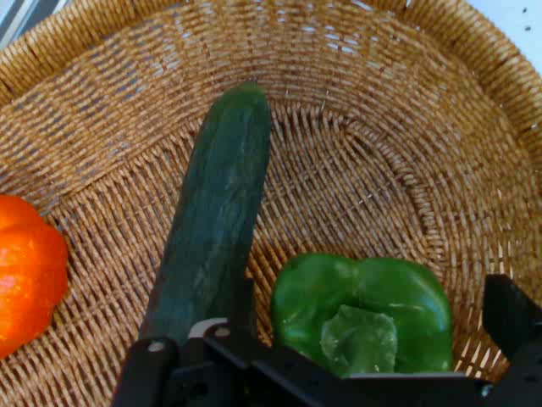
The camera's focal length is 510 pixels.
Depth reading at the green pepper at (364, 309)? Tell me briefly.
Maybe 186 mm.
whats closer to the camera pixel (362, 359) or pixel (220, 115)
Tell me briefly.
Pixel (362, 359) is closest.
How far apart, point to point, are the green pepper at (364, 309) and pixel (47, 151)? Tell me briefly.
It's about 190 mm.
